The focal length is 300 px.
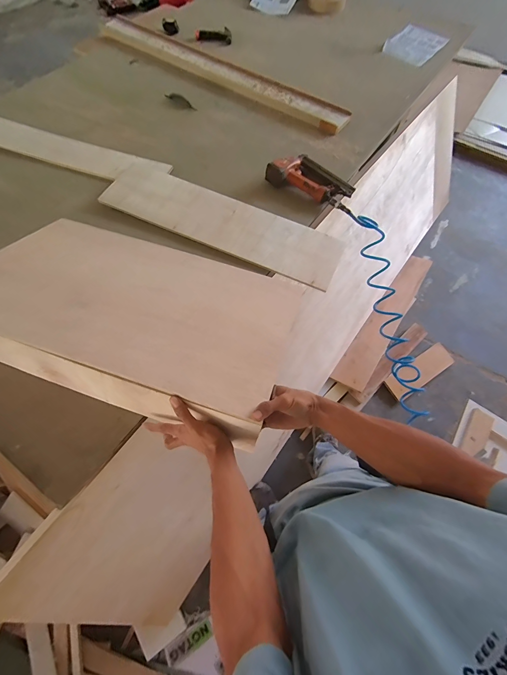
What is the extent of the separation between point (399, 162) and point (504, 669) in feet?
5.245

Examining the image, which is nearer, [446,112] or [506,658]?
[506,658]

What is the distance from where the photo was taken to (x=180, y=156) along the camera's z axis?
101.0cm

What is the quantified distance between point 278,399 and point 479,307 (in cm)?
156.0

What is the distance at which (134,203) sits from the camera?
33.24 inches

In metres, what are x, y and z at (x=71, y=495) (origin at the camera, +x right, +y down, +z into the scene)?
(-0.331, 0.288, 0.555)

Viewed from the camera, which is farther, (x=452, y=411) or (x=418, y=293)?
(x=418, y=293)

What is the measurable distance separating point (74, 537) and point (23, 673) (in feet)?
1.973

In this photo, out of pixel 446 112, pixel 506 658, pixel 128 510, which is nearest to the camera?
pixel 506 658

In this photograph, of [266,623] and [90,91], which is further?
[90,91]

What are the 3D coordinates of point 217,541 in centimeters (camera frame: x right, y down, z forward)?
(-4.7, 26.6, 39.5)

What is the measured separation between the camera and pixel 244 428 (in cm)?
52.1

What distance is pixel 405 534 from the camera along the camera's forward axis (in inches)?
12.61

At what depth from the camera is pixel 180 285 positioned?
704 millimetres

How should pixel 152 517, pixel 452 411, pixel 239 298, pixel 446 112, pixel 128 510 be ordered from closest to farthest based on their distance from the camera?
pixel 239 298, pixel 128 510, pixel 152 517, pixel 452 411, pixel 446 112

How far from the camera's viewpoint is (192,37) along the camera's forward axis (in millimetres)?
1298

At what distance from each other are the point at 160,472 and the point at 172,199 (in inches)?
30.56

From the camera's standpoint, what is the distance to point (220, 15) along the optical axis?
1.276m

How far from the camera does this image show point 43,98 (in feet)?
3.451

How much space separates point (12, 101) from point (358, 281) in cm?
147.4

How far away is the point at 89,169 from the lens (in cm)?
90.9

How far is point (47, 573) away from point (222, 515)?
0.556 m

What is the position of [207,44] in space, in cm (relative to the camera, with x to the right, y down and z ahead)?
(-19.4, -124.8, 129.5)
